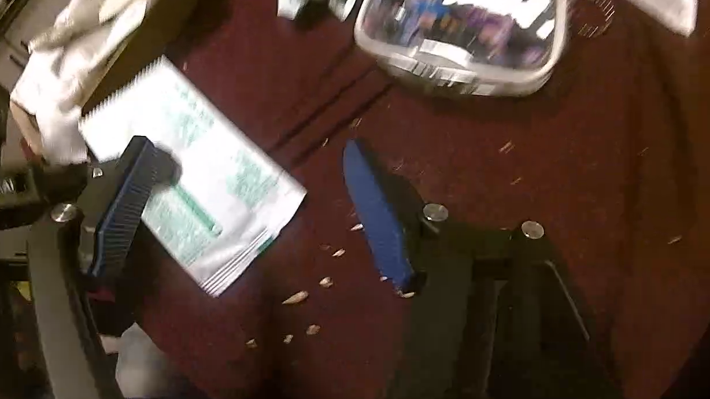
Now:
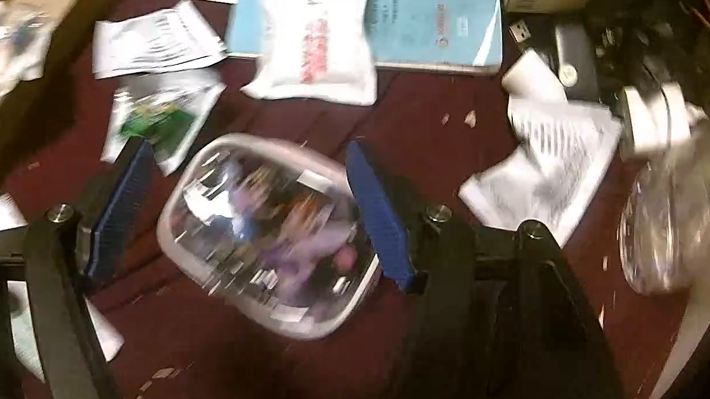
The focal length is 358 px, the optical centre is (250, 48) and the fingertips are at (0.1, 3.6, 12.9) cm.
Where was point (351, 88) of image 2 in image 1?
out of view
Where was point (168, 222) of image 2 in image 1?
[363, 24]
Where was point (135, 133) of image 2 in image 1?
out of view
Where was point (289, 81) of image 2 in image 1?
out of view
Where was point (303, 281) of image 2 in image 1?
[508, 33]
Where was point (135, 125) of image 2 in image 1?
out of view
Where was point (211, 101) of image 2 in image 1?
out of view
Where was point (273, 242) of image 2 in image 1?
[468, 9]
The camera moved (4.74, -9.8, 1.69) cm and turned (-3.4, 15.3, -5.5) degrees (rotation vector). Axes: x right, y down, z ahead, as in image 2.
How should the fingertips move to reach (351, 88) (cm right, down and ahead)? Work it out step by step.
Same point in image 1: out of view, so can't triangulate
Estimated depth: about 18.7 cm
Right of the camera: about 5.5 cm
Down from the camera: about 2.2 cm
Offset = (right, down, depth) - fingertips = (5.5, 2.2, 18.7) - (0.1, 3.6, 12.9) = (5.4, -1.4, 5.8) cm
If I closed now, would that point be between the fingertips? no
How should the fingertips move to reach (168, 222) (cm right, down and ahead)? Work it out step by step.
Same point in image 1: (363, 24)
Lens distortion: too large to triangulate
Estimated depth: about 15.0 cm
Right of the camera: about -3.8 cm
Down from the camera: about 8.1 cm
Offset = (right, down, depth) - fingertips = (-3.8, 8.1, 15.0) - (0.1, 3.6, 12.9) = (-3.9, 4.5, 2.1) cm
If I closed now, would that point be between the fingertips? no
